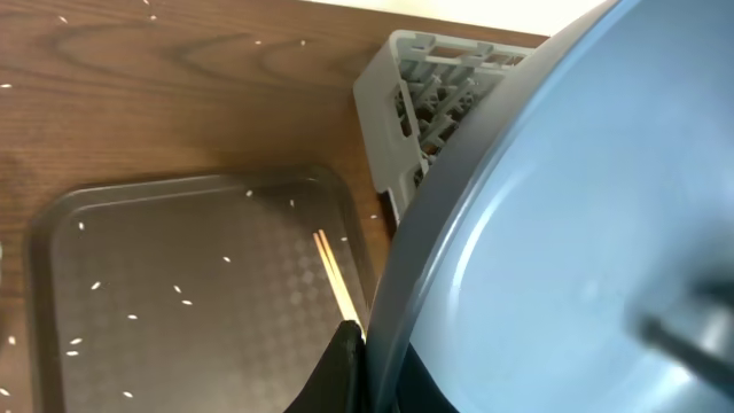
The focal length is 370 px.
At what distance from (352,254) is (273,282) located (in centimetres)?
9.4

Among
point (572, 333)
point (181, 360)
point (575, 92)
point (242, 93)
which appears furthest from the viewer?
point (242, 93)

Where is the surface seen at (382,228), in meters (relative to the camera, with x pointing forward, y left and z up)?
(0.455, -0.015, -0.027)

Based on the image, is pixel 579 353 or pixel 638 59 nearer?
pixel 638 59

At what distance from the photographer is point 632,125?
4.17 inches

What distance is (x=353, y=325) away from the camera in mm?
88

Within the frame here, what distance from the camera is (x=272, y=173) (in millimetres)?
417

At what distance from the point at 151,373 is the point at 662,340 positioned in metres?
0.362

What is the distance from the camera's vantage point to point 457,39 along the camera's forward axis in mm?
467

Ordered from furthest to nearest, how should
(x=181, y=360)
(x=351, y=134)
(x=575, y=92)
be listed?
(x=351, y=134) → (x=181, y=360) → (x=575, y=92)

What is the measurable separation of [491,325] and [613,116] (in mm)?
72

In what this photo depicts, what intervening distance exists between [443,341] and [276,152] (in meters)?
0.358

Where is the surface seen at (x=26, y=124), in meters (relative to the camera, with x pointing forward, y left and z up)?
(0.339, 0.315, 0.076)

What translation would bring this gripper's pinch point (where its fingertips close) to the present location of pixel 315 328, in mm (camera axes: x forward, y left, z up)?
(291, 55, -93)

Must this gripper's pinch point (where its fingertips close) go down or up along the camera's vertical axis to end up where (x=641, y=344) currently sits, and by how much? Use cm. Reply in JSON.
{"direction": "down", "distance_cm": 2.4}

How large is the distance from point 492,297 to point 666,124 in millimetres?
73

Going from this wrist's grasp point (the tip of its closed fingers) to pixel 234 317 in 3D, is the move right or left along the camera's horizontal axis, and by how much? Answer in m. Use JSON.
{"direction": "left", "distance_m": 0.130}

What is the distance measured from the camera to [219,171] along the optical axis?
39.6 cm

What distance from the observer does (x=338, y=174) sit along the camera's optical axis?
1.471 feet

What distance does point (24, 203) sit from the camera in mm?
318

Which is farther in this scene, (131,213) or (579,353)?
(131,213)

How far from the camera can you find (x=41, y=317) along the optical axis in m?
0.300

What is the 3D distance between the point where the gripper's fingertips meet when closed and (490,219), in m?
0.047

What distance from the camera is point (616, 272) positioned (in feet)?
0.452

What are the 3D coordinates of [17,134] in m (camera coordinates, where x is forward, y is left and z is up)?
(0.333, 0.319, 0.065)

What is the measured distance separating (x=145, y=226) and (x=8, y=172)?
11.7 cm
